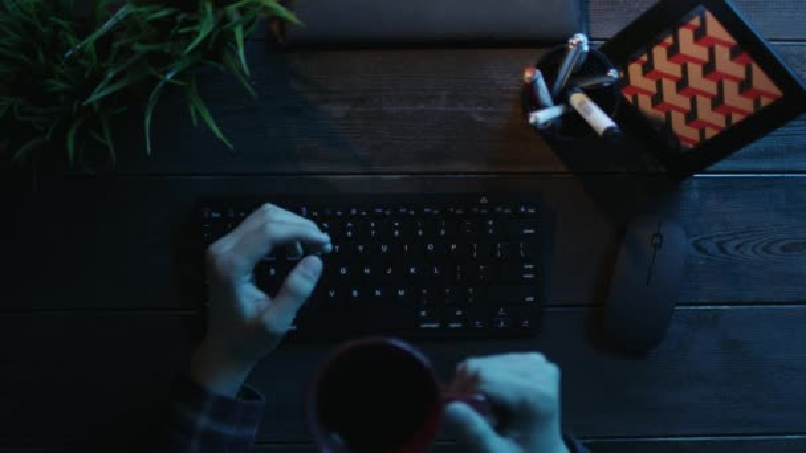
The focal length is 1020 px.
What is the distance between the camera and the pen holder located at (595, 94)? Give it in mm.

About 808 mm from the camera.

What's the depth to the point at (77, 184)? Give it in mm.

848 mm from the camera.

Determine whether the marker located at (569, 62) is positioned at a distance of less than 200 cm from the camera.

Yes.

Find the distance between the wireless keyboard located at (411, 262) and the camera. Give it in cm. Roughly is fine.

Approximately 84 cm.

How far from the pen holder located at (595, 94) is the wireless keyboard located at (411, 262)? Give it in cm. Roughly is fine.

About 20 cm, straight-line.

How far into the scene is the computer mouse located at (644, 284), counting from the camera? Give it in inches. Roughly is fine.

33 in.

